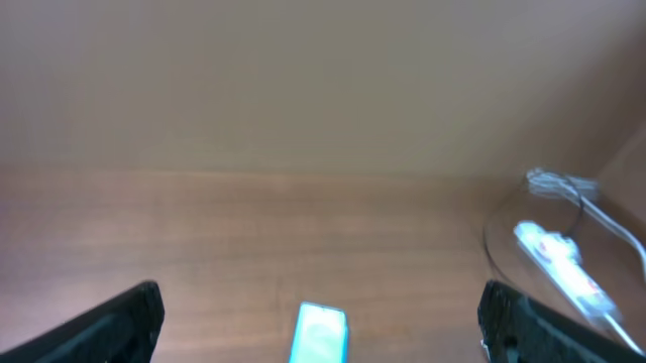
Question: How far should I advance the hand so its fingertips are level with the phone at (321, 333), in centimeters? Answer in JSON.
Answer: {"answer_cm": 25}

